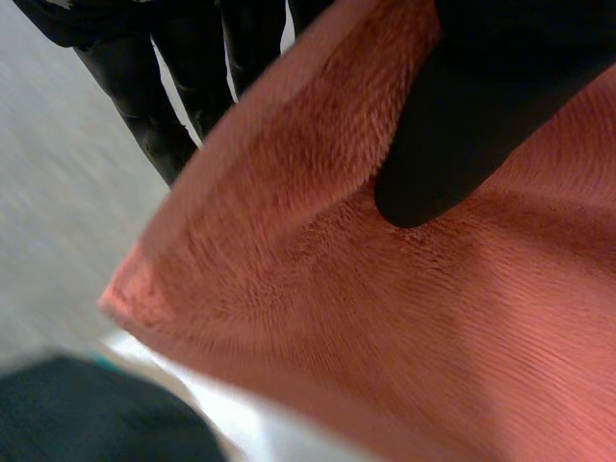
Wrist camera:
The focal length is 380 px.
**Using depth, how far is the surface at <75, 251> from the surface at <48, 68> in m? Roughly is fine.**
It comes to 0.23 m.

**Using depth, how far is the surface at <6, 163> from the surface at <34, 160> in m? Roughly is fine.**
It comes to 0.03 m.

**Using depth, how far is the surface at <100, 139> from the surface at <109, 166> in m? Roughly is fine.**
It comes to 0.04 m.

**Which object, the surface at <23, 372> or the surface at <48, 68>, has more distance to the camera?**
That's the surface at <48, 68>.

